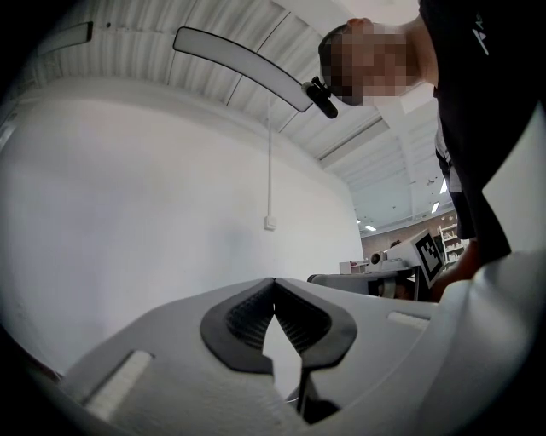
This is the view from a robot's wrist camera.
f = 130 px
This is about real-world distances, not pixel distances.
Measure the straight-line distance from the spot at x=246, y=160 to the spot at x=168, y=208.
79.2 cm
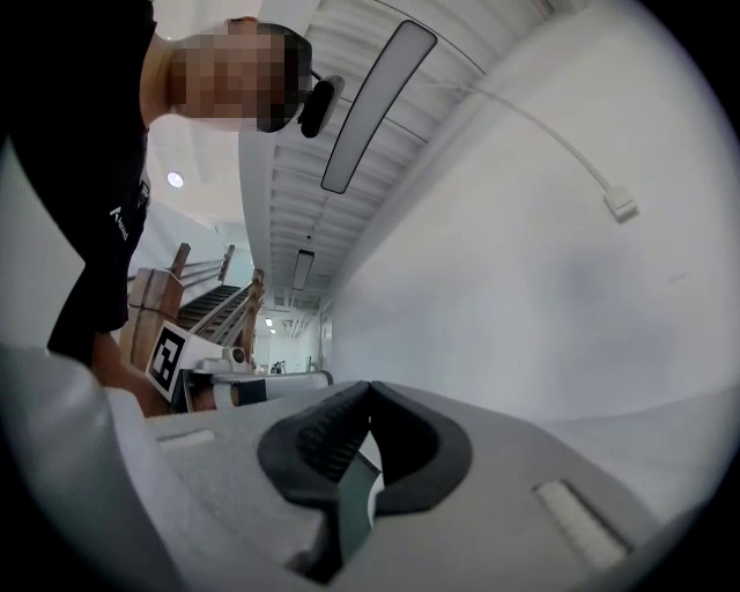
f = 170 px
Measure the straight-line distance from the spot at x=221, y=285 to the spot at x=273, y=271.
243.8 cm
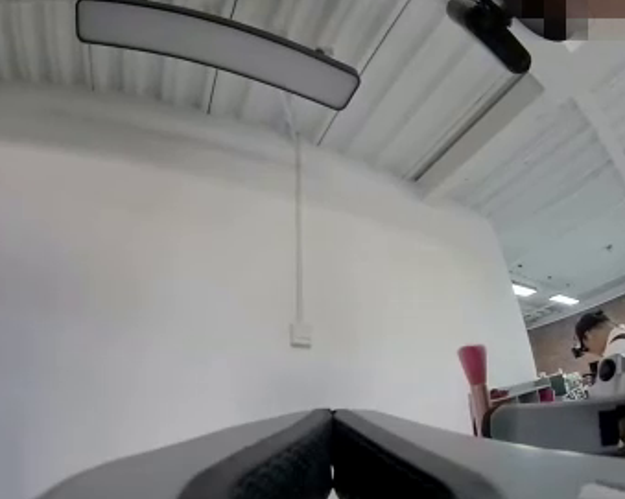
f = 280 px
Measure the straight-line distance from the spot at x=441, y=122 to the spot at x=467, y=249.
111.9 cm
